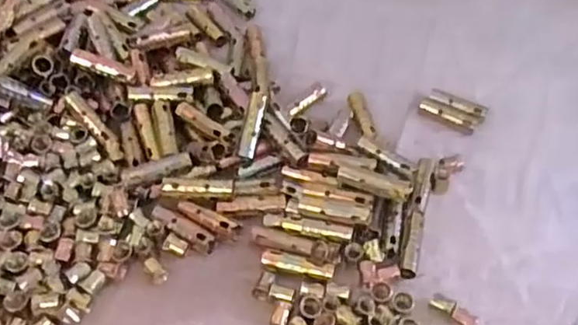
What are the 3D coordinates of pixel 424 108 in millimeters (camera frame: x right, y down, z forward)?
(92, -36, 404)

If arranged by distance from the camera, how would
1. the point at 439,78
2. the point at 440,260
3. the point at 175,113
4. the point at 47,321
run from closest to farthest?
the point at 47,321
the point at 440,260
the point at 175,113
the point at 439,78

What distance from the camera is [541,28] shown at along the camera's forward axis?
45.5 centimetres

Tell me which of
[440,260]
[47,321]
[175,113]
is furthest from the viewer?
[175,113]

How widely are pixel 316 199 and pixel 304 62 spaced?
5.44 inches

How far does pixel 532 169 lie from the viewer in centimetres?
38.4

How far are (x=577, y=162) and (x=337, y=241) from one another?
0.564 feet

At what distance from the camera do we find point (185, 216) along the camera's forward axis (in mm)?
345

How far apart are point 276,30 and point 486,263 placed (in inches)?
9.18

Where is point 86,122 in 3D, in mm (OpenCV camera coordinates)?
(-126, -25, 377)

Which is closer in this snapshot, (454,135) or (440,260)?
(440,260)

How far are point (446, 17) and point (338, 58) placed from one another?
0.305 feet

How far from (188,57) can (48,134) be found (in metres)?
0.10

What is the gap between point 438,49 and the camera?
1.456ft

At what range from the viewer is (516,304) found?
1.074 feet

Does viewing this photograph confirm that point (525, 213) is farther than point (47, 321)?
Yes

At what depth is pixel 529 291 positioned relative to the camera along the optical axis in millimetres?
332

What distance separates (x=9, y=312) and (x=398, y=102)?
0.27 m

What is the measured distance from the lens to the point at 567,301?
32.7 centimetres

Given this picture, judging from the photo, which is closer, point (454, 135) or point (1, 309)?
point (1, 309)

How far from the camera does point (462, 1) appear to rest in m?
0.47

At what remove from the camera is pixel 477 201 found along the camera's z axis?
1.217 ft

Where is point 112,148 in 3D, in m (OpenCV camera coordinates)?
(-0.109, -0.009, 0.377)
